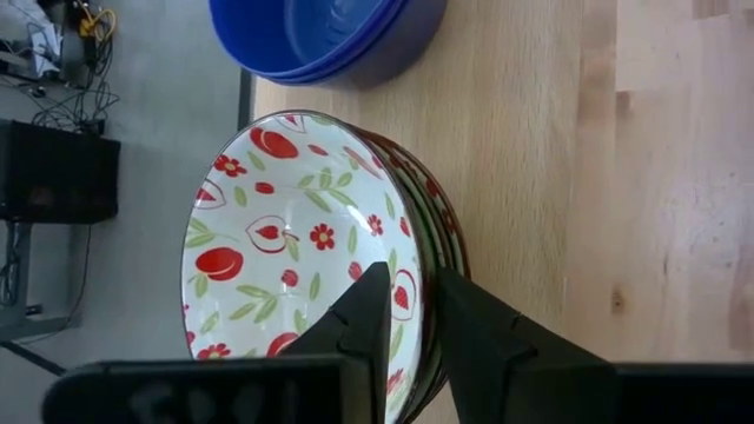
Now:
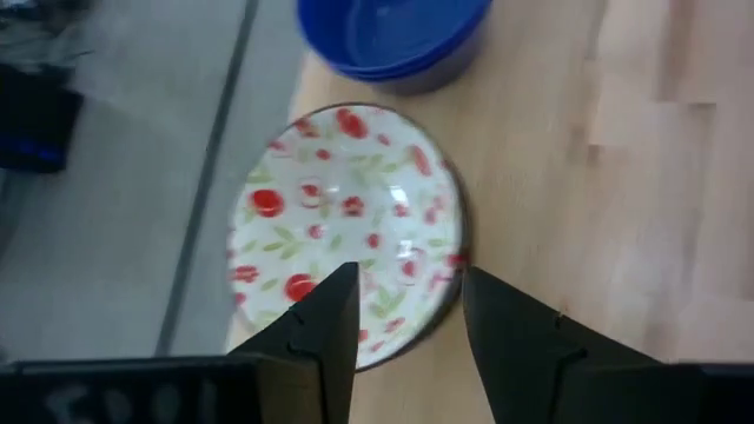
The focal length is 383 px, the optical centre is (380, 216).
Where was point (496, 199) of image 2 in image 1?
[498, 191]
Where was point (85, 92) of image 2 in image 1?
[120, 139]
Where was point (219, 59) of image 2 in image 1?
[230, 80]
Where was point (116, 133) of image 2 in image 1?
[152, 172]
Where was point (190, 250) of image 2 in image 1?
hidden
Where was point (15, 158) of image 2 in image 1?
[73, 213]
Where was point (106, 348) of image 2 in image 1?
hidden
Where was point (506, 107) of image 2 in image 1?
[491, 73]
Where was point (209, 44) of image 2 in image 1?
[217, 67]
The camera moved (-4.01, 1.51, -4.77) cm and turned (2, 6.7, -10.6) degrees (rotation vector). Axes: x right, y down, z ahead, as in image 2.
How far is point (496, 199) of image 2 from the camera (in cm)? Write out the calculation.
Match in image 1: (498, 191)
Lens distortion: small
With the camera's turn undone = (498, 191) rotated by (-2, -6.7, 10.6) degrees = (452, 222)
Shift in x = 452 - 496 = -44 px
Pixels from centre = 452 - 380 = 72 px
Depth = (focal length * move right - pixels from centre * move ahead) / shift = (383 * (-4.01) - 72 * (-4.77)) / (-44) = (-1535.83 - (-343.44)) / (-44) = -1192.39 / (-44) = 27.1 cm
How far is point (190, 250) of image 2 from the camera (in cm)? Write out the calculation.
Match in image 1: hidden, so can't triangulate
Depth by eye: about 171.2 cm
